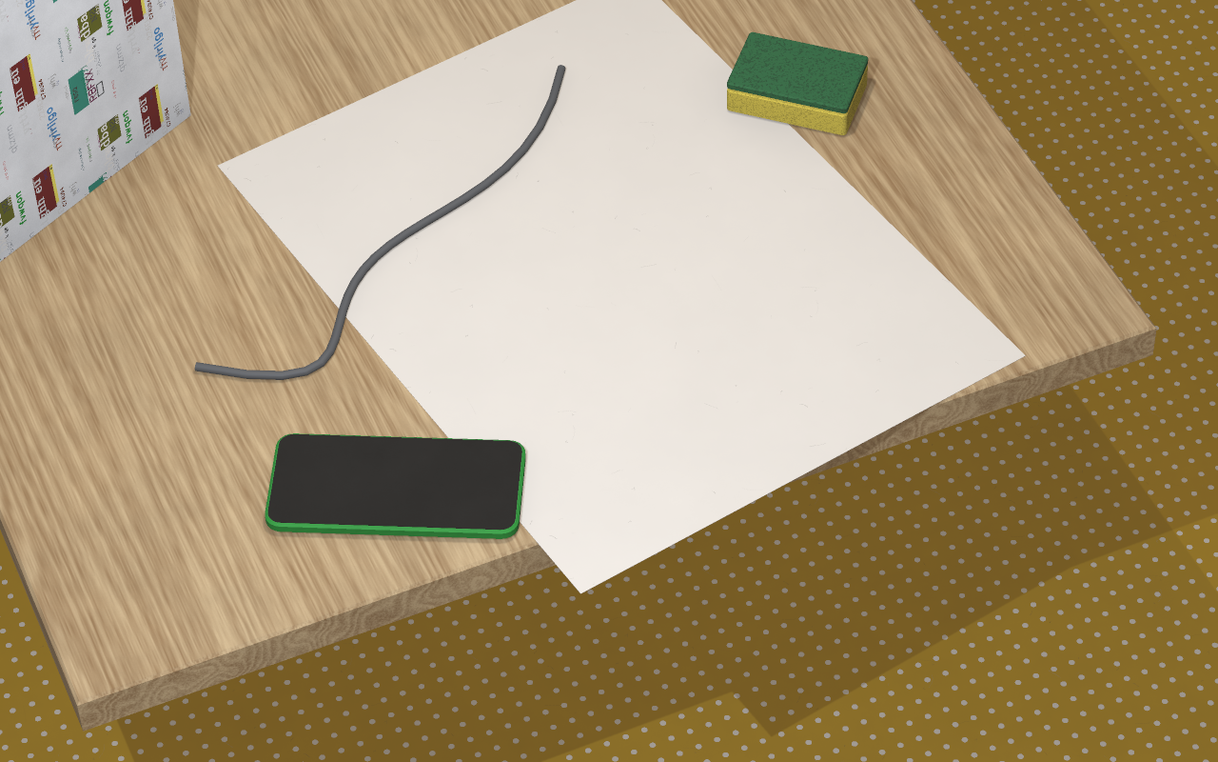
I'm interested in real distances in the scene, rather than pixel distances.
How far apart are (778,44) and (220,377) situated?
0.464 metres

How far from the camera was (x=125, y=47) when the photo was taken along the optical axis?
2.288m

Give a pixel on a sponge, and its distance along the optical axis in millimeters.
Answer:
(797, 83), 2353 millimeters

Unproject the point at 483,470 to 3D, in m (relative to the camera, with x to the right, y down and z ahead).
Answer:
(-0.078, 0.056, 2.152)

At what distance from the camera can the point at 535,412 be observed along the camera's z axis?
2.194 metres

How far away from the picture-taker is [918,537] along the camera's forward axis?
117.26 inches

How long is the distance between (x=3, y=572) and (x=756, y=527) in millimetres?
654

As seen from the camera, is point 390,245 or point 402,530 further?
point 390,245

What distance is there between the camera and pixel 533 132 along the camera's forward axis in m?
2.357

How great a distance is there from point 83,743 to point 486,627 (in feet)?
1.156

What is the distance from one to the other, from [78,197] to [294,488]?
0.310 metres

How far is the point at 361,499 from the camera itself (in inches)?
84.17

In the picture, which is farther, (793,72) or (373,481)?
(793,72)

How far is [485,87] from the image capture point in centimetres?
239.7

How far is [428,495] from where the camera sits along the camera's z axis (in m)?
2.139

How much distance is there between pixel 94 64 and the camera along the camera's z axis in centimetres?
227.1

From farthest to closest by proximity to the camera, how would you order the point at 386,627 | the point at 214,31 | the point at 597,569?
the point at 386,627 > the point at 214,31 > the point at 597,569

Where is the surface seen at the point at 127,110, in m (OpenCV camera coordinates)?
(-0.326, -0.183, 2.324)
